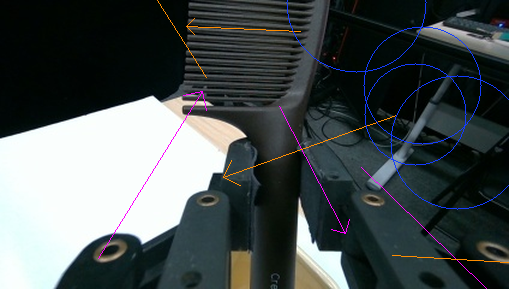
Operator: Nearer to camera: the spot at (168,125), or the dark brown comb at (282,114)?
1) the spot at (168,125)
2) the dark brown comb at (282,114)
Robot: 2
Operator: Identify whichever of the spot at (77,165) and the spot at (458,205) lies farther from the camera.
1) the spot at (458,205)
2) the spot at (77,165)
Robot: 1
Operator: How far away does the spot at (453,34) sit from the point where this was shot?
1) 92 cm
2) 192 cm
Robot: 1
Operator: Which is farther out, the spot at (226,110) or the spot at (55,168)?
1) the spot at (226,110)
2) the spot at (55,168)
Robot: 2
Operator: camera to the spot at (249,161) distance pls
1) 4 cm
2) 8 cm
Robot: 2
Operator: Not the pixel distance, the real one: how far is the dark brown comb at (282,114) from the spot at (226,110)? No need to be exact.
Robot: 2 cm.
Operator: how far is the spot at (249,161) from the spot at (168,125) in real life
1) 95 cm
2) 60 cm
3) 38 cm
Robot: 3
